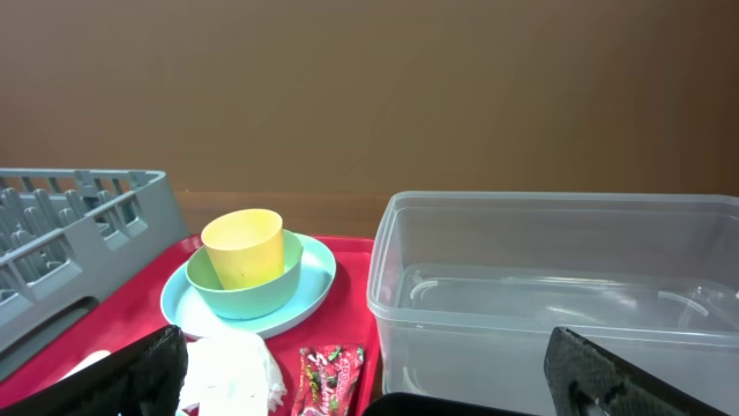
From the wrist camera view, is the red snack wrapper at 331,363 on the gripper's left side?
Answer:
yes
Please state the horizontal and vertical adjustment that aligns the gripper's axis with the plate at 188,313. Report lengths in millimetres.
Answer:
left by 182 millimetres; down by 185 millimetres
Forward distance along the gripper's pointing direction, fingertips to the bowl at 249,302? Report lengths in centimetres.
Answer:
20.1 centimetres
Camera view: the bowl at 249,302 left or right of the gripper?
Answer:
left
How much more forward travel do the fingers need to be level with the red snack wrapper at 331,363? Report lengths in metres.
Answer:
0.154 metres
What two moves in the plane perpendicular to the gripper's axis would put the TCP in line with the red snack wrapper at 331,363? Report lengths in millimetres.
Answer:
left by 29 millimetres; down by 174 millimetres
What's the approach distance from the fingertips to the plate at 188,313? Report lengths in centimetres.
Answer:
22.6 centimetres
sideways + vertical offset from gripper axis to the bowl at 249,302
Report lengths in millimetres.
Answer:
left by 107 millimetres; down by 150 millimetres
